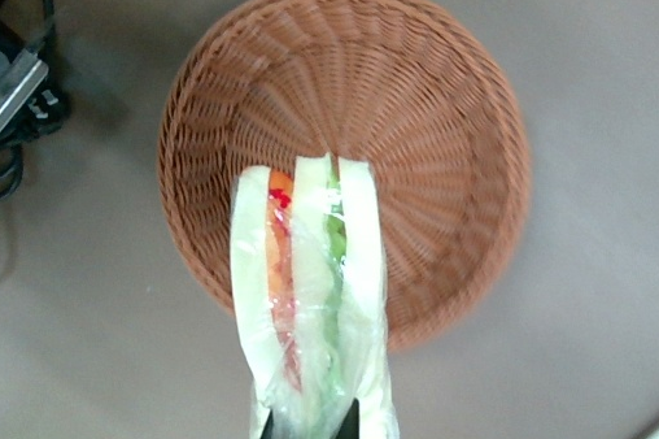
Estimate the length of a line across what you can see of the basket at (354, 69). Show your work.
True span ≈ 29.0 cm
Opposite edges: (165, 114), (529, 200)
Span in the image = sqrt((529 - 165)^2 + (200 - 114)^2) = 374 px
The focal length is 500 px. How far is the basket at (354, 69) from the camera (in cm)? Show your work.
Depth = focal length * true span / span in the image = 500 * 29.0 / 374 = 38.8 cm
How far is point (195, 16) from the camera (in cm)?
42.0
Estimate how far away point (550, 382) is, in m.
0.48
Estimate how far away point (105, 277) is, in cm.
49.1
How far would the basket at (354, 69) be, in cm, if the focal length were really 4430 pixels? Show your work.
Depth = focal length * true span / span in the image = 4430 * 29.0 / 374 = 343.5 cm
